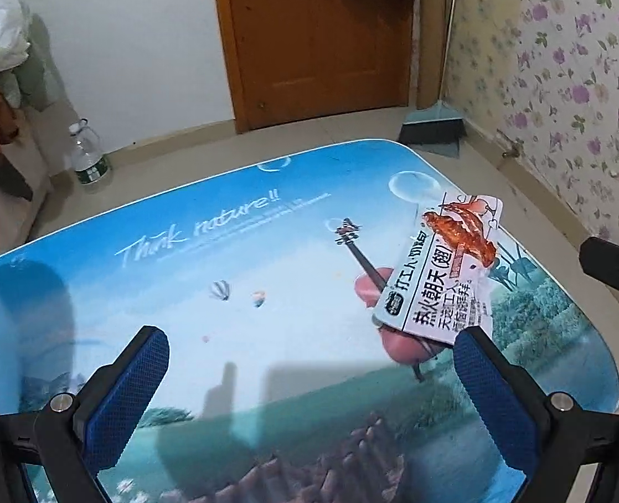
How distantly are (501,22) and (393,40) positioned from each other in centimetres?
59.4

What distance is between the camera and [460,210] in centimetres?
25.7

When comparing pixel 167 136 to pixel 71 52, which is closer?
pixel 71 52

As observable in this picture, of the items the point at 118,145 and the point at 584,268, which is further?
the point at 118,145

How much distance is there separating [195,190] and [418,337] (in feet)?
0.812

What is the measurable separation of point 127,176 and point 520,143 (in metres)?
1.695

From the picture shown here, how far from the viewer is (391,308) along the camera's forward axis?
7.88 inches

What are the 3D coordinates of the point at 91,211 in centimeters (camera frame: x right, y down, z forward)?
(-93.2, -15.7, 123.3)

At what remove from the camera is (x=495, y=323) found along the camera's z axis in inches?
7.75

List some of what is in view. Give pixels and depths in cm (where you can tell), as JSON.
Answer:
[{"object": "white snack packet", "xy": [444, 276], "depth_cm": 22.1}, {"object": "water bottle", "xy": [90, 159]}, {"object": "scenery-printed table", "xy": [212, 276], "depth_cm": 24.4}]

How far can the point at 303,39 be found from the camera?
129.2 centimetres

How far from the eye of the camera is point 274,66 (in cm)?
135.3

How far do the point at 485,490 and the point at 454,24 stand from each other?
5.386 feet

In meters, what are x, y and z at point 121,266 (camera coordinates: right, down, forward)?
(-0.158, 0.015, 0.255)

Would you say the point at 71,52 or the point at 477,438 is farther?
the point at 71,52

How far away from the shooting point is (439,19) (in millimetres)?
1144

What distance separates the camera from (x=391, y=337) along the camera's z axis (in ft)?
0.655

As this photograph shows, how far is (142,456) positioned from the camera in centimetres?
15.0
